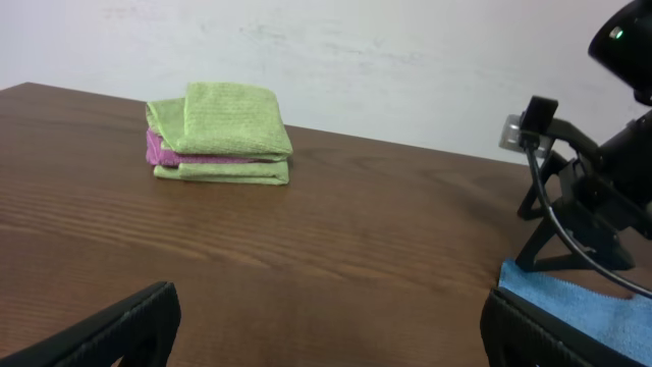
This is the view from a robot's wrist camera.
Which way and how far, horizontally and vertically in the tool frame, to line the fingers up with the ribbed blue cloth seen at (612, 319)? Right 290 mm, down 199 mm.
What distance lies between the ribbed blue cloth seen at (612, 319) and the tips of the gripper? 390 mm.
